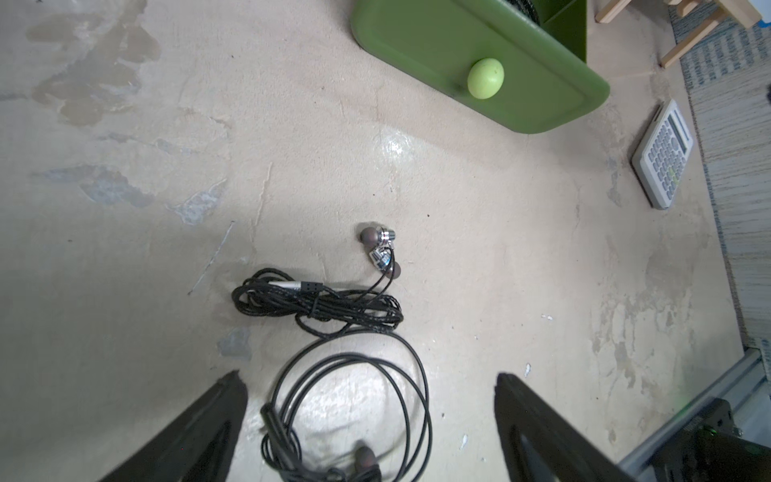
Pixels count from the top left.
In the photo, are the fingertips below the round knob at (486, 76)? Yes.
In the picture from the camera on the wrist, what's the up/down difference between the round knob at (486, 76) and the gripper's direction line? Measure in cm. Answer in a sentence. In the wrist camera image, the vertical offset of the round knob at (486, 76) from the gripper's pointing line is 9.5 cm up.
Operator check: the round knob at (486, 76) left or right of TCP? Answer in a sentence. The lateral correction needed for the round knob at (486, 76) is to the right.
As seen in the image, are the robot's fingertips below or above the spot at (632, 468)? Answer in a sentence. The robot's fingertips appear above the spot at (632, 468) in the image.
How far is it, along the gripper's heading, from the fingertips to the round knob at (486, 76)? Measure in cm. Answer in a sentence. The approach-axis offset between the TCP and the round knob at (486, 76) is 14.5 cm.
